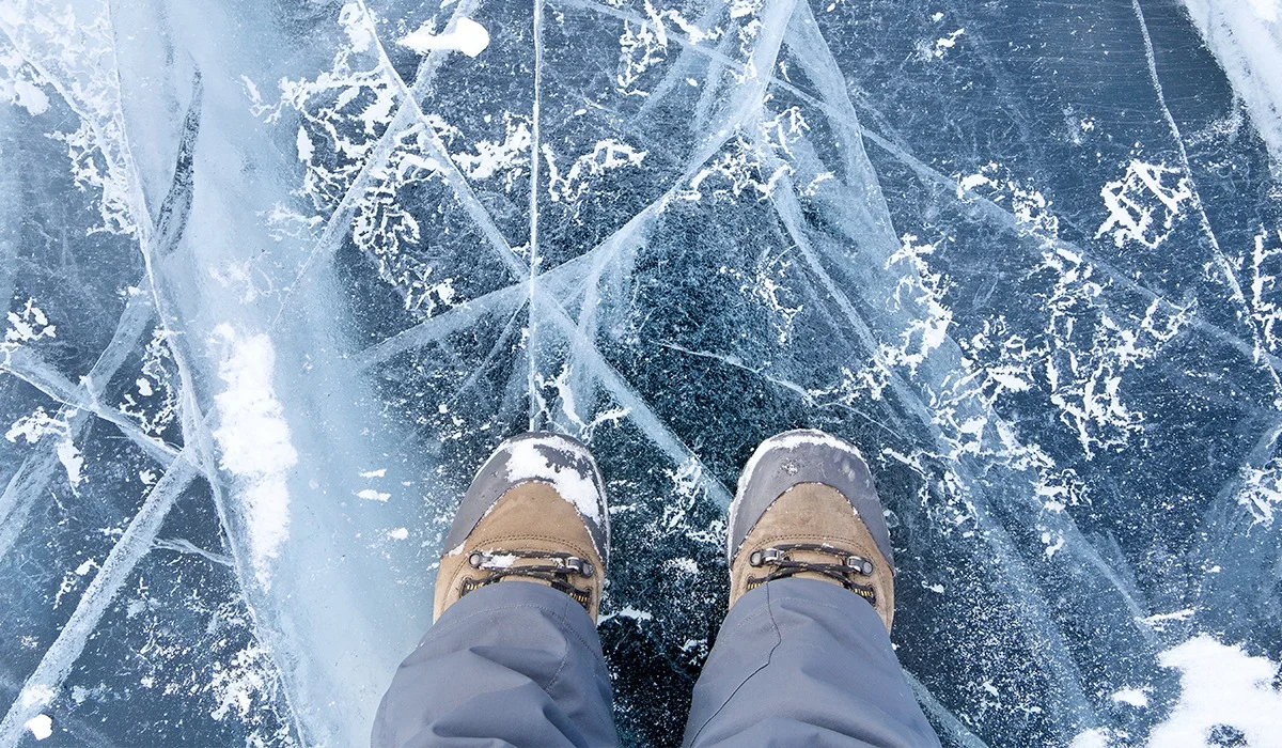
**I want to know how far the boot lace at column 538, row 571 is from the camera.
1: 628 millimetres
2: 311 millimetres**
1: 628 millimetres

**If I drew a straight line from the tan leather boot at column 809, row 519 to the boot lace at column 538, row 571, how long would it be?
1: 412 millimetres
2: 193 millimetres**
2: 193 millimetres

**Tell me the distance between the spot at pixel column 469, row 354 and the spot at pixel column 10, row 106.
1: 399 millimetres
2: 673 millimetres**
1: 399 millimetres

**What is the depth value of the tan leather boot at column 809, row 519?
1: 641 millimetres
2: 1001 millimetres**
1: 641 millimetres

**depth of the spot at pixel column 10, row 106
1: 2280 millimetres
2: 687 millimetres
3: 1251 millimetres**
2: 687 millimetres

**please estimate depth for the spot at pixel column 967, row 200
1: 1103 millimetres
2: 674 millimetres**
2: 674 millimetres

